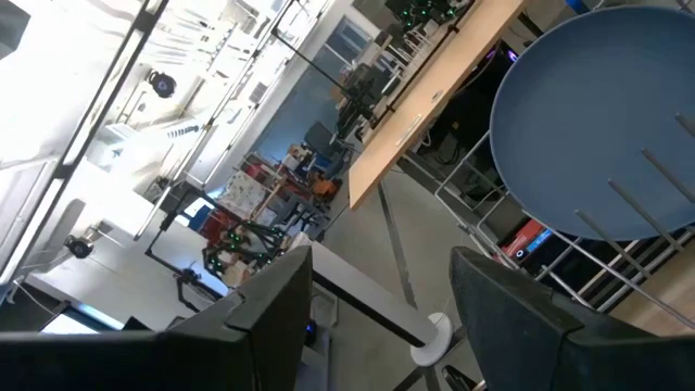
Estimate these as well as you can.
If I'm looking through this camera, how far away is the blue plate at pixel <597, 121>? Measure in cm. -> The depth is 30.0 cm.
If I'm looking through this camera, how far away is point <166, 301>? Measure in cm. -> The depth is 416.9 cm.
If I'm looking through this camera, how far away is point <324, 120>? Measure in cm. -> The depth is 463.7 cm.
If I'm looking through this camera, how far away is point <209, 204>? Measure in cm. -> The depth is 389.2 cm.
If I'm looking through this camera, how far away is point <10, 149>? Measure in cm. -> The depth is 272.7 cm.
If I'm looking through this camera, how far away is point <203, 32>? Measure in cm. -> The depth is 386.2 cm.
